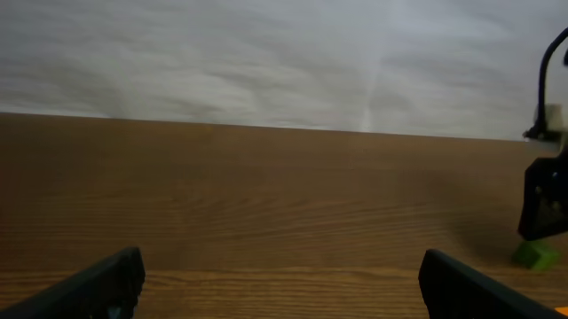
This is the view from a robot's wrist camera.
Operator: How big is the sideways gap from the hand to the green cube, and which way?
A) left by 12 in
B) right by 12 in
Robot: B)
Operator: Depth to the green cube, please.
A) 28 in
B) 19 in
C) 40 in
D) 13 in
Robot: D)
